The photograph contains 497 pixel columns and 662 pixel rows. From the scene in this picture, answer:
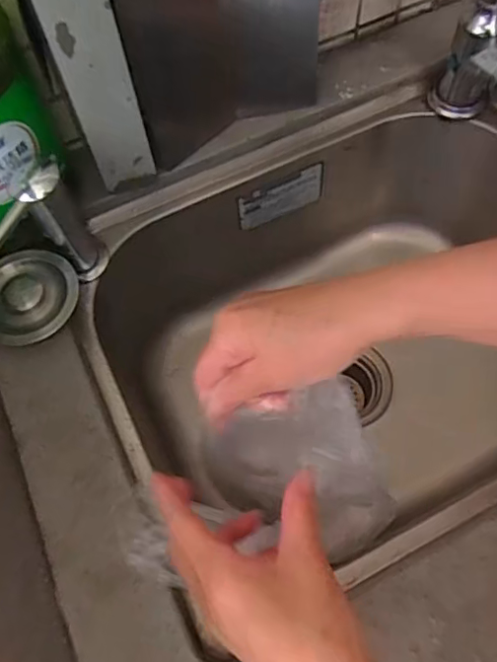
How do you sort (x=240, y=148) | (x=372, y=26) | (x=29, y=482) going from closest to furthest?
(x=29, y=482) < (x=240, y=148) < (x=372, y=26)

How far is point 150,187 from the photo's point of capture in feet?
1.68

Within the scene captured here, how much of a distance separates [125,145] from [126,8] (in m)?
0.10

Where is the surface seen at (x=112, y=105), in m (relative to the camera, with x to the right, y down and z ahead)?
(-0.102, -0.169, 0.413)

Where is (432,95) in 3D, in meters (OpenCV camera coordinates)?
(0.188, -0.242, 0.571)

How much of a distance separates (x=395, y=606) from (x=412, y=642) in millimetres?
21

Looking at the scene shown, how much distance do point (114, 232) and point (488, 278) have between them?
35.4 cm

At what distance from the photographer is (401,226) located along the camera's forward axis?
27.18 inches

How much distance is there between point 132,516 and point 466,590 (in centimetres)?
21.4

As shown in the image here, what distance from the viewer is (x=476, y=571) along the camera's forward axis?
358 mm

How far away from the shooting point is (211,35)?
456mm

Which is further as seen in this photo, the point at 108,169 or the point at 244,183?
the point at 244,183

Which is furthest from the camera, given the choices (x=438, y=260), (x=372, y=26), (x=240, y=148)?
(x=372, y=26)

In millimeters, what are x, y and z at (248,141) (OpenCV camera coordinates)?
(0, -179, 524)

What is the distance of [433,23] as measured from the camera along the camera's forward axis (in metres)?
0.60

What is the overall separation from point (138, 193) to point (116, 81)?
12.5cm

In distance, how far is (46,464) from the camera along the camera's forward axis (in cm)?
39.6

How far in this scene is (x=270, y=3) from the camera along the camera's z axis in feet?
1.52

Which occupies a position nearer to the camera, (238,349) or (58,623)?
(238,349)

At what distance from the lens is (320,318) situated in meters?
0.29

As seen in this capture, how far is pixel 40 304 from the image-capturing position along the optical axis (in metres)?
0.44

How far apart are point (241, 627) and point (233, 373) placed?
126 mm

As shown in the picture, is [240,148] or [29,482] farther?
[240,148]
